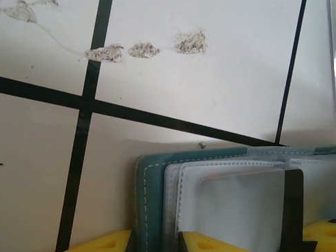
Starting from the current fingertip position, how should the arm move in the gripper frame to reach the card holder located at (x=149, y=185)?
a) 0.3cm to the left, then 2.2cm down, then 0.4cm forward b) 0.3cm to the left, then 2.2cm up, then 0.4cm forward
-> b
